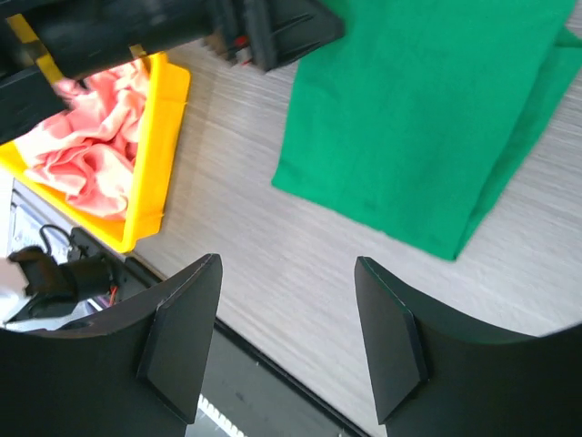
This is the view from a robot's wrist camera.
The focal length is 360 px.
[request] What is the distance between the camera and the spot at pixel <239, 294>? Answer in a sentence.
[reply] Measured from the camera, the spot at pixel <239, 294> is 43.8 cm away.
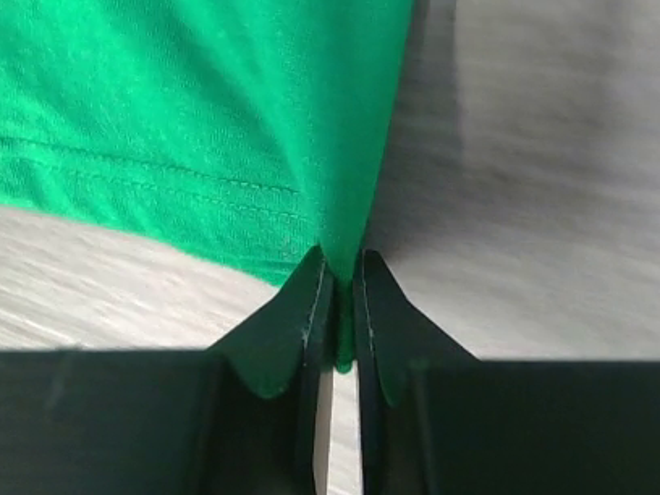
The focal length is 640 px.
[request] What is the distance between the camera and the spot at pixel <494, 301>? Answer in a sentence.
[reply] Measured from the camera, the spot at pixel <494, 301> is 14.6 cm away.
